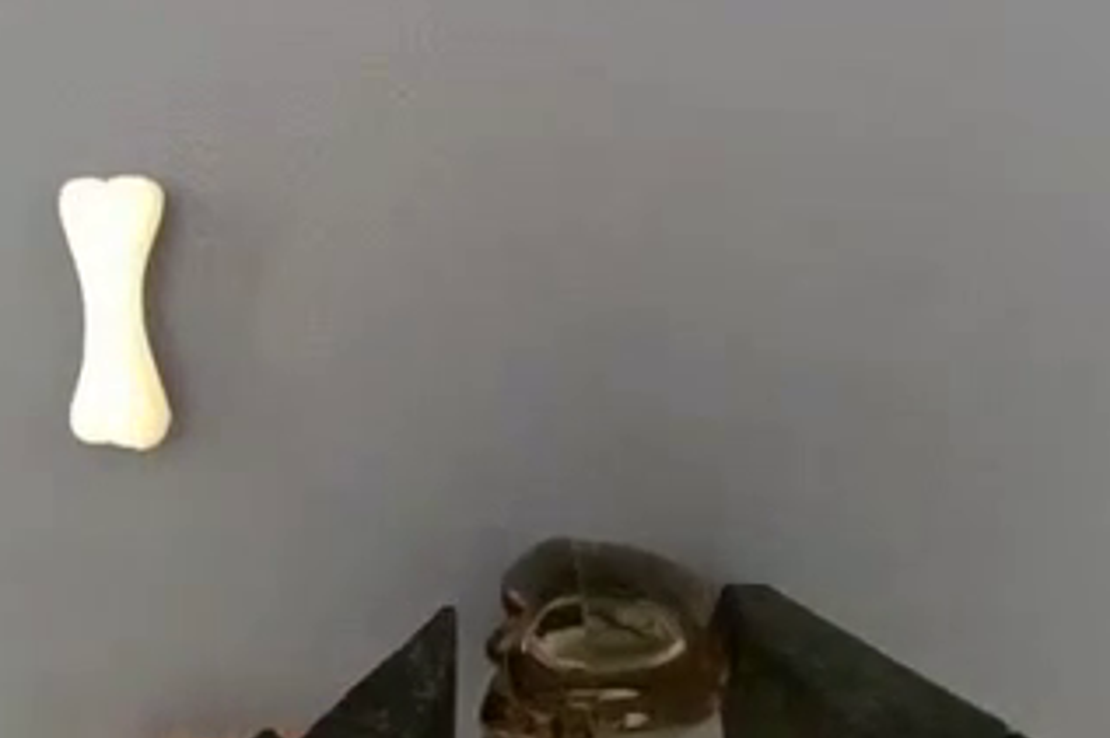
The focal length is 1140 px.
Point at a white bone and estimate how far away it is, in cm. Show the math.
Position in the image: (113, 208)
Opposite edges: (111, 180), (119, 446)
Size in pixels = sqrt((119 - 111)^2 + (446 - 180)^2) = 266 px
Physical size: about 2.4 cm
Distance = focal length * physical size / size in pixels = 1140 * 2.4 / 266 = 10.3 cm
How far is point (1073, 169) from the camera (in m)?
0.10
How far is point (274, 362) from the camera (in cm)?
10.8
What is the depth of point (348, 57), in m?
0.10
